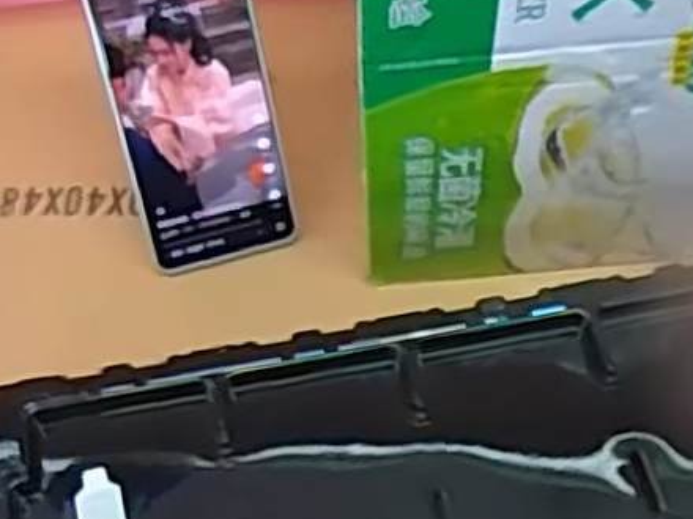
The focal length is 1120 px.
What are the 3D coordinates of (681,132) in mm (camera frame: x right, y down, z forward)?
(148, -56, 502)

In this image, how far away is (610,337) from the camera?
493 mm

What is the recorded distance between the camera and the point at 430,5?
0.427m

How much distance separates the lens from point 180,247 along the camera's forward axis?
58.7 centimetres

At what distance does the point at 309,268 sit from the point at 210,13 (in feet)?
0.477

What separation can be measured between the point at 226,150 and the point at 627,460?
25.4 centimetres

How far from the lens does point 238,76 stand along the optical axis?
563mm

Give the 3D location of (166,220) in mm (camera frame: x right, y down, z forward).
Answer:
(-94, -20, 579)

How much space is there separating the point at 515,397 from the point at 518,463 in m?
0.038

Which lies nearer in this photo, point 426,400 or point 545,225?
point 426,400

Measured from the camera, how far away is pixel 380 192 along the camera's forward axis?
521 mm

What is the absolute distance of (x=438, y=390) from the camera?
0.485 meters

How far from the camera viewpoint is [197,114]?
565 mm

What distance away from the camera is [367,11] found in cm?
42.5

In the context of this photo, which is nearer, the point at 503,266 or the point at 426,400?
the point at 426,400

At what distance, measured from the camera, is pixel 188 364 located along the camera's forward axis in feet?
1.595

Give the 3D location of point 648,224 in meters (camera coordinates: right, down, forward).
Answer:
(0.153, -0.018, 0.574)

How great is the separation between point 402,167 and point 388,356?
3.35 inches

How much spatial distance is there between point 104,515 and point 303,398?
96mm

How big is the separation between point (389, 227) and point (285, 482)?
0.140 m
